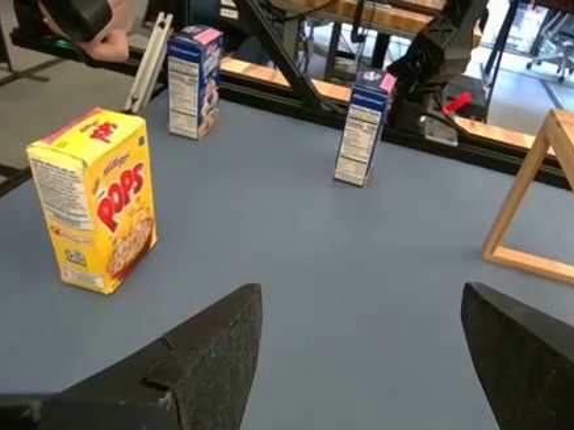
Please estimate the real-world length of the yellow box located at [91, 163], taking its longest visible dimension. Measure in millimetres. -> My estimate is 125 mm.
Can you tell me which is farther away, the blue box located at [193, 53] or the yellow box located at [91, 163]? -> The blue box is farther.
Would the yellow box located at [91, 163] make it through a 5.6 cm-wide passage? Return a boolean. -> false
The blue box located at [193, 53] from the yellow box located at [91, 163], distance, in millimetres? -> Straight line: 255 mm.
